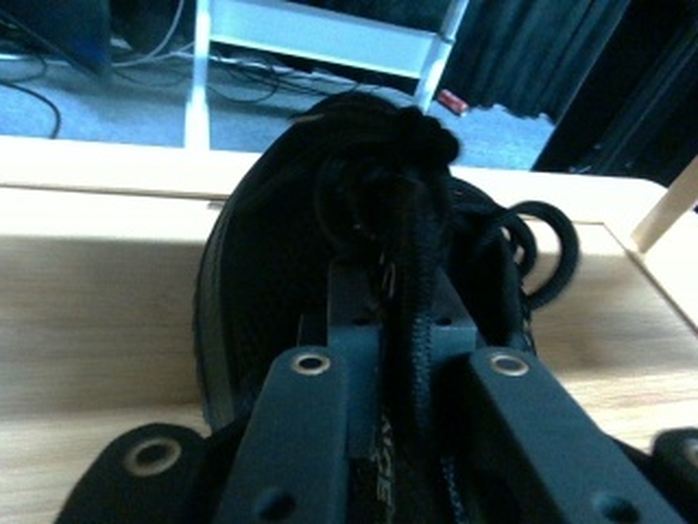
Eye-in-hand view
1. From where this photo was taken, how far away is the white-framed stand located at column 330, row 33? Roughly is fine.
1428 millimetres
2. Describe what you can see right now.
My dark gripper is at a black shoe with laces on a light wooden surface, with a pale frame, cables and dark curtains in the background.
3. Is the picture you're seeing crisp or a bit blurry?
A bit blurry.
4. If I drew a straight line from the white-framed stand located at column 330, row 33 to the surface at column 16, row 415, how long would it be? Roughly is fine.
1471 millimetres
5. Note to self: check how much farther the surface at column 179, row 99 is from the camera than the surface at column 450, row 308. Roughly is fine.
1448 millimetres
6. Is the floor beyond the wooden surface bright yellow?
No, it's blue.
